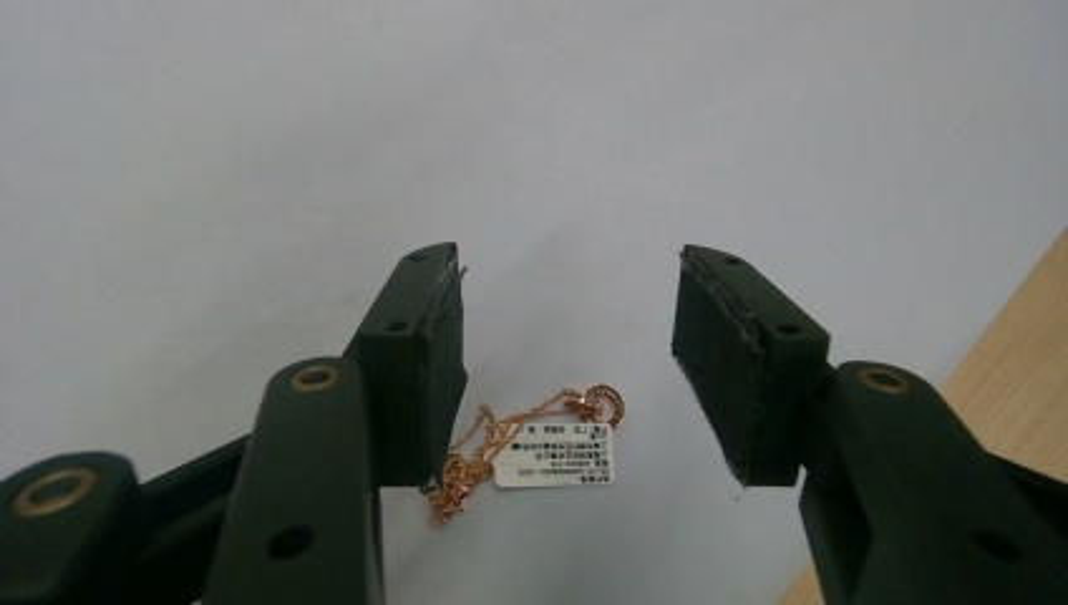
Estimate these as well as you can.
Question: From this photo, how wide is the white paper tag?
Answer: That'd be about 0.015 m.

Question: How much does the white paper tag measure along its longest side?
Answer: I'd guess 0.028 m.

